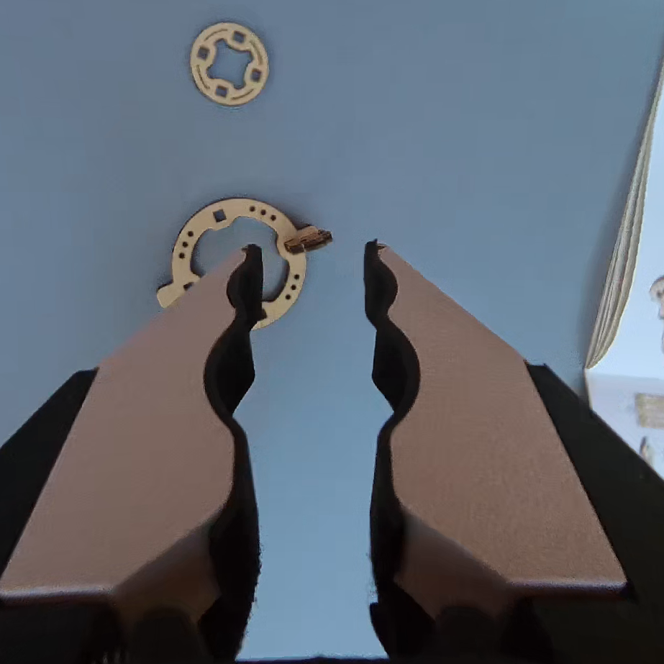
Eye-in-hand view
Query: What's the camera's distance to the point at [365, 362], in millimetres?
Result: I'd estimate 199 millimetres.
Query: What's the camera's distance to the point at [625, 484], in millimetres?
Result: I'd estimate 76 millimetres.
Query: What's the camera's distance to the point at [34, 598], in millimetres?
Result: I'd estimate 64 millimetres.
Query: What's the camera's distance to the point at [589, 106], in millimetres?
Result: I'd estimate 197 millimetres.
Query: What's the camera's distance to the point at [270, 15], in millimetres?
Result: I'd estimate 162 millimetres.
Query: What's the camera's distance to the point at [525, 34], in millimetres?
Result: I'd estimate 184 millimetres.
